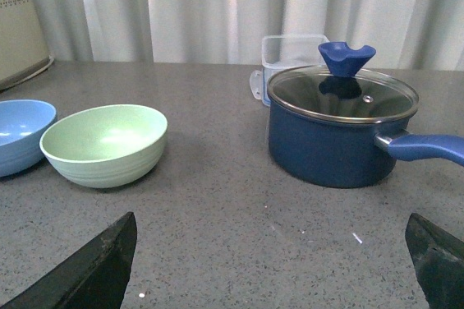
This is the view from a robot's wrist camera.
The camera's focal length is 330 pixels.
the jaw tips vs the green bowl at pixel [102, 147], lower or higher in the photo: Lower.
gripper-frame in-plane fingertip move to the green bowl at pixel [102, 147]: Left: 7.3 inches, down: 5.5 inches.
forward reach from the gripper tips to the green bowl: 11.3 inches.
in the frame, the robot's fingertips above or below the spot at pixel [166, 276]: Above.
